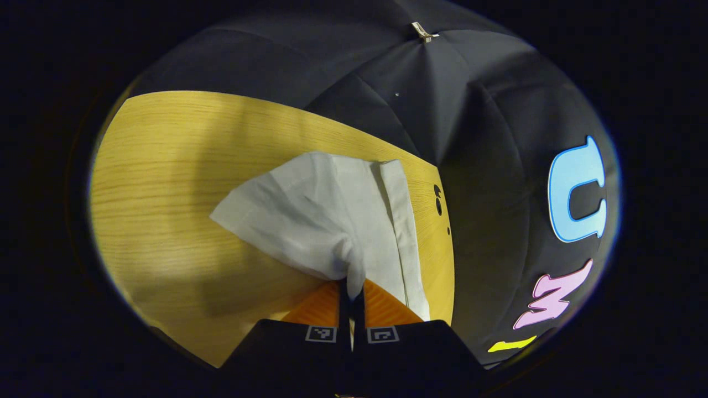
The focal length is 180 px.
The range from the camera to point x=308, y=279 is 11.4 cm.
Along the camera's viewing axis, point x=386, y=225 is 19.4 cm out.
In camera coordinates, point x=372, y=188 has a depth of 18.8 cm.
